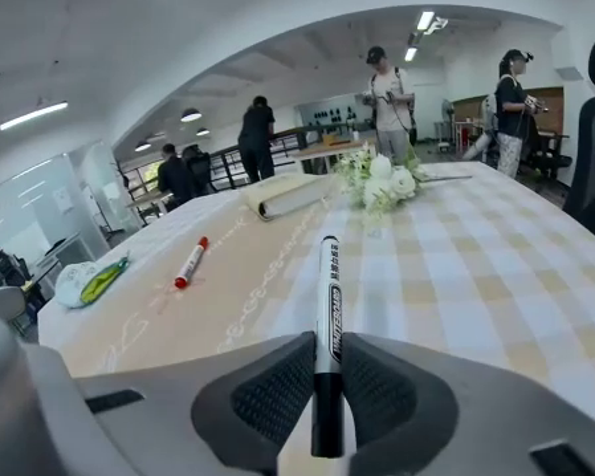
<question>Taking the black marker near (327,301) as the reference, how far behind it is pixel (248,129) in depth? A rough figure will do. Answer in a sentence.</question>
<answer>How much farther pixel (248,129) is than the black marker near (327,301) from the camera: 205 cm.</answer>
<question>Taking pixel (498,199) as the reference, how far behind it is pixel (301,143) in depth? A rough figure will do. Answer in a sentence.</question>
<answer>How much farther pixel (301,143) is than pixel (498,199) from the camera: 222 cm.</answer>
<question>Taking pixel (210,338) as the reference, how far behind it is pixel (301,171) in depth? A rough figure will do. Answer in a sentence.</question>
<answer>How much farther pixel (301,171) is than pixel (210,338) from the camera: 175 cm.</answer>
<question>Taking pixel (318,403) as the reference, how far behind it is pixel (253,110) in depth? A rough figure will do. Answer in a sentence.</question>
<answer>How much farther pixel (253,110) is than pixel (318,403) from the camera: 208 cm.</answer>
